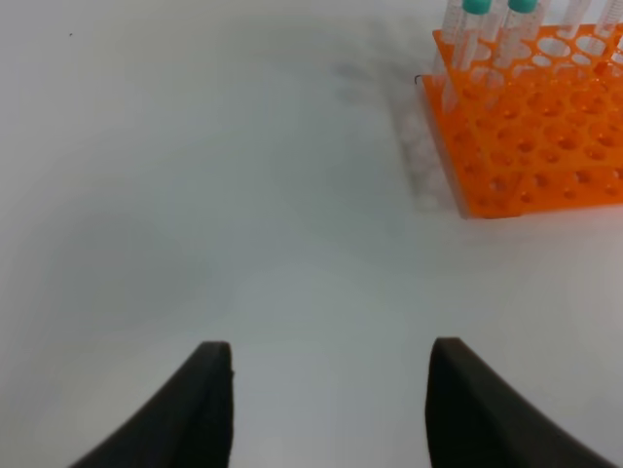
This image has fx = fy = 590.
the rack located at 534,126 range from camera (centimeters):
38.3
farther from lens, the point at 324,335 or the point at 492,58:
point at 492,58
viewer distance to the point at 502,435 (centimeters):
8.5
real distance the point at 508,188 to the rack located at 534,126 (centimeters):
4.9
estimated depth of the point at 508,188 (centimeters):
36.8
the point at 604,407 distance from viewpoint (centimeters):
31.9
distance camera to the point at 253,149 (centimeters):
42.0
